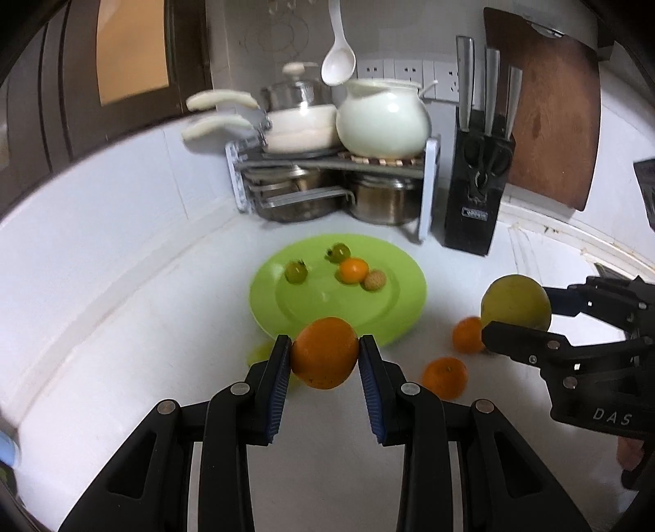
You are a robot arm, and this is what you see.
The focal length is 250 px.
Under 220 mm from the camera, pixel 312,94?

no

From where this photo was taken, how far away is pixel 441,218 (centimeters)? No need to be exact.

47 cm

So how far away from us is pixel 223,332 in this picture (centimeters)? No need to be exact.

28 cm

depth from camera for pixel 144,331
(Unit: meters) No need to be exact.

0.29 m

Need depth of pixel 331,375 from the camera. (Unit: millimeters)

104 mm

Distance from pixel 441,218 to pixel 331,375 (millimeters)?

463 mm

